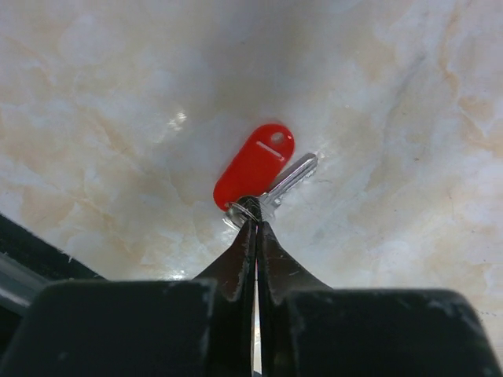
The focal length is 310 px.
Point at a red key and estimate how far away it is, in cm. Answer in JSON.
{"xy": [266, 152], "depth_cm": 13.7}
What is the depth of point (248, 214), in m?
0.15
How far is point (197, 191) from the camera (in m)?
0.15
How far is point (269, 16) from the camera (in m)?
0.12
